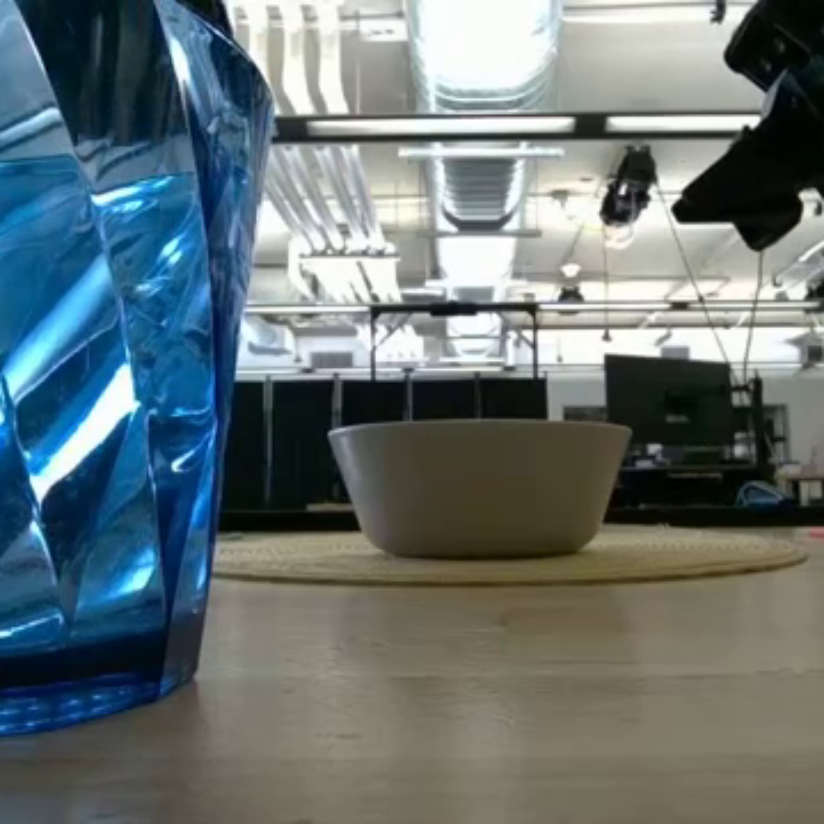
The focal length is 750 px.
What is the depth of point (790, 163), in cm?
38.3
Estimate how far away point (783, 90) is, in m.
0.382
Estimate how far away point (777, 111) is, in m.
0.384
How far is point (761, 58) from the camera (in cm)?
42.9
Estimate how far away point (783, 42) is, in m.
0.410
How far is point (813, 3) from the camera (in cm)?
38.6
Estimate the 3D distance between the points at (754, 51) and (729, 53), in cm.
1.6
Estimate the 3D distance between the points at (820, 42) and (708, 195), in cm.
10.5
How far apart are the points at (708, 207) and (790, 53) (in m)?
0.095
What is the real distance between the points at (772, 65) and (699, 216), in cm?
10.2
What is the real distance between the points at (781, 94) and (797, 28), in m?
0.049
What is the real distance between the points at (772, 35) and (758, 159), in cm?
8.1
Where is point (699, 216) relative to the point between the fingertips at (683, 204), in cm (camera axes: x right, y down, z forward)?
1.1, 0.4, 0.8
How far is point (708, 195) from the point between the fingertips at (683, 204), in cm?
1.6
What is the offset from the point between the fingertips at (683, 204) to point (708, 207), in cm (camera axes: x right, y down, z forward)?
1.7, -0.1, 0.9
